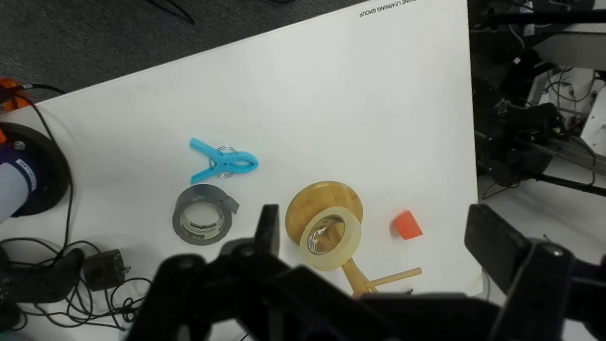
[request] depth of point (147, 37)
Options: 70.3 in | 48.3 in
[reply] 48.3 in
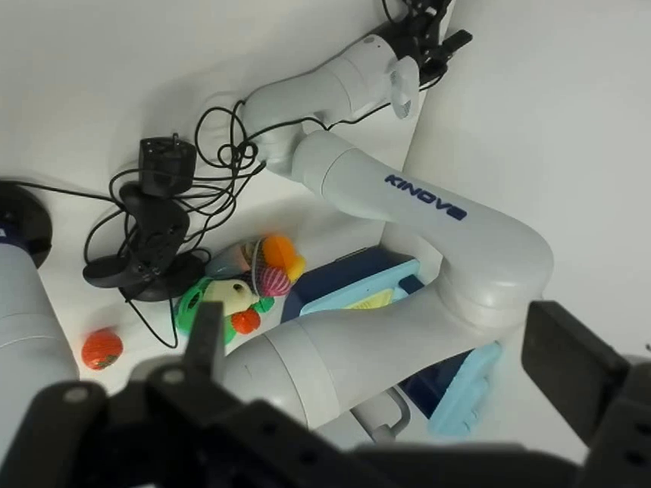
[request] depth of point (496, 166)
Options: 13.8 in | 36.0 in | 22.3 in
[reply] 36.0 in
